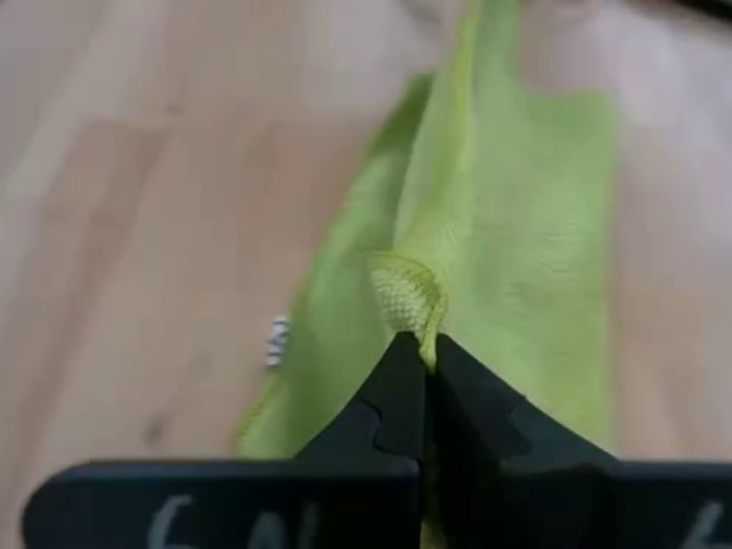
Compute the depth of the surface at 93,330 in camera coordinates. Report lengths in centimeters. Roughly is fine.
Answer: 17
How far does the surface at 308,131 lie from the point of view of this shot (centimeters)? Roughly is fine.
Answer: 25
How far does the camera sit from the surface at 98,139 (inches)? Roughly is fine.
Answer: 8
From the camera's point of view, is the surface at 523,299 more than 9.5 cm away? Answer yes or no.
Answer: yes
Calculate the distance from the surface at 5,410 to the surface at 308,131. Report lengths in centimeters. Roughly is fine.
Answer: 17
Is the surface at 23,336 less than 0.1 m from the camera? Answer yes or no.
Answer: no
